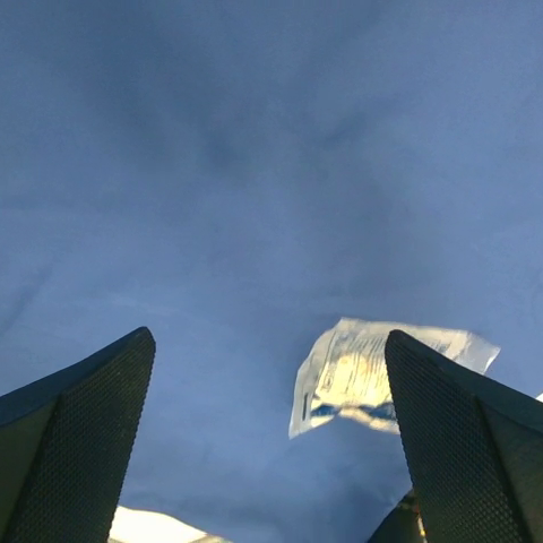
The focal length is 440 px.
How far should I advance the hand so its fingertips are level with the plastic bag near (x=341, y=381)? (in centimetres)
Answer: 6.0
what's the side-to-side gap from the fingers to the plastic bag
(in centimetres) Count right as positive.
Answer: 4.8
